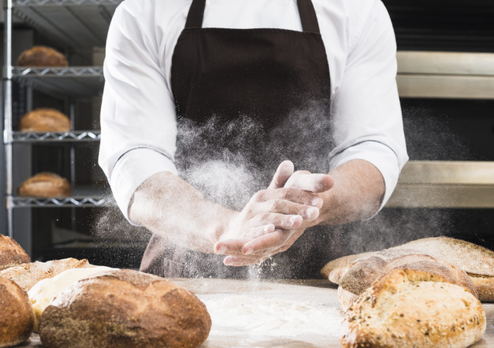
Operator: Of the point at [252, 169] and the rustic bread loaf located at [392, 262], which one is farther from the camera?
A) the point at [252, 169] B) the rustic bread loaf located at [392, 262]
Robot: A)
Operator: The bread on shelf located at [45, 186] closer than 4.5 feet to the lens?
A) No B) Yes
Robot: A)
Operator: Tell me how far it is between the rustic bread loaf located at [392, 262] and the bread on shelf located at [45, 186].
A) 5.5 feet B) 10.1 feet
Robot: A)
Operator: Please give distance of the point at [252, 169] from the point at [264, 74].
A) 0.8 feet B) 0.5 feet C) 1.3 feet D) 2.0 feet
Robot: A)
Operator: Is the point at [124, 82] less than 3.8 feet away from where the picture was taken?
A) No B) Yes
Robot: A)
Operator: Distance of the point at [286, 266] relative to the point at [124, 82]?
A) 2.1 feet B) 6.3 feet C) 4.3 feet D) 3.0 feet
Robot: A)
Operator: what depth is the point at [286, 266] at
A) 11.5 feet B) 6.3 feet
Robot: B)
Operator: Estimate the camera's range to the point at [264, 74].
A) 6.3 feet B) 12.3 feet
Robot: A)
